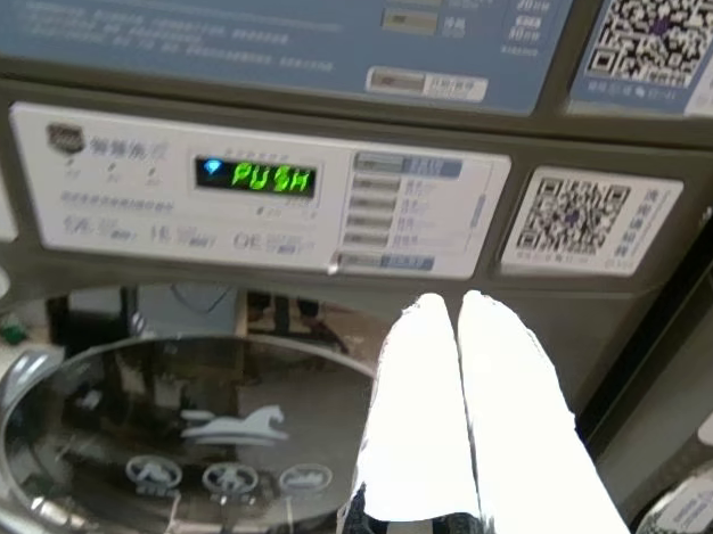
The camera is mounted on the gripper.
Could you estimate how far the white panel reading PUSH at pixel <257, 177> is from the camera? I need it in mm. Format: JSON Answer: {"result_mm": 436}
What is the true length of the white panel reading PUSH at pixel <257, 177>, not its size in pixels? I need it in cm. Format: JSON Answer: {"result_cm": 27.6}
